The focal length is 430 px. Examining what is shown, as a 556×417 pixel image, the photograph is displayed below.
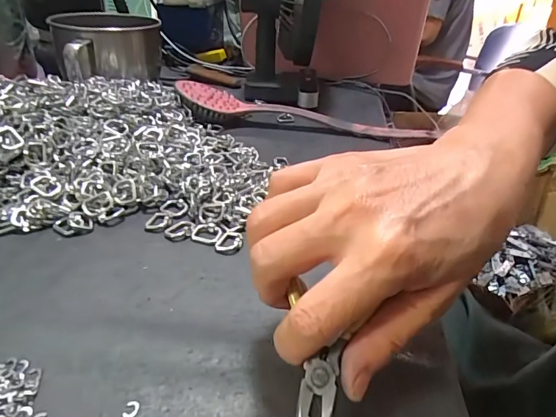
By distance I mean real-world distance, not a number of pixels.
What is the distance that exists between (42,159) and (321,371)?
1.002ft

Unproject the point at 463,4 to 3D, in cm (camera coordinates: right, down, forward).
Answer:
(59.5, -65.4, 127.1)

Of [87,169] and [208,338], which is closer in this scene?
[208,338]

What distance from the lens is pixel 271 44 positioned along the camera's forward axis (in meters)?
0.631

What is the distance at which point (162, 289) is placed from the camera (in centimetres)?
27.7

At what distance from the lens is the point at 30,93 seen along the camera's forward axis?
1.359 feet

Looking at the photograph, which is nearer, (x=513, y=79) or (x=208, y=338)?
(x=208, y=338)

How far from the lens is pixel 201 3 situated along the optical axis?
683 millimetres

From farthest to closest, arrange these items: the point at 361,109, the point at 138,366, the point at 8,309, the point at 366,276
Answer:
1. the point at 361,109
2. the point at 8,309
3. the point at 138,366
4. the point at 366,276

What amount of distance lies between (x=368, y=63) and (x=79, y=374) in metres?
0.615

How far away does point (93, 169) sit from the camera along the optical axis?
14.50 inches

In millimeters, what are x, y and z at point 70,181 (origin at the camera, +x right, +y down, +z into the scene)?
(-166, -24, 358)

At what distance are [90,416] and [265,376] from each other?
0.259 feet

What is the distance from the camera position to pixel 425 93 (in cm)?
139.8

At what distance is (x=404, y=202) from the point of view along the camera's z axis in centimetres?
18.0

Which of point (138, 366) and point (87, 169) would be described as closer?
point (138, 366)

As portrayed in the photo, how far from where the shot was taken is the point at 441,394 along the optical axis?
0.713 ft

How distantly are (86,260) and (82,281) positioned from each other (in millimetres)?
21

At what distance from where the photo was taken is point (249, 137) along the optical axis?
488 millimetres

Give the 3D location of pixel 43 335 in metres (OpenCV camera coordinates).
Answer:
(-0.122, 0.065, 0.243)

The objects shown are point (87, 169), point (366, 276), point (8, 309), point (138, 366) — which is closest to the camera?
point (366, 276)

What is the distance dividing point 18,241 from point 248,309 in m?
0.177

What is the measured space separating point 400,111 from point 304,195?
853mm
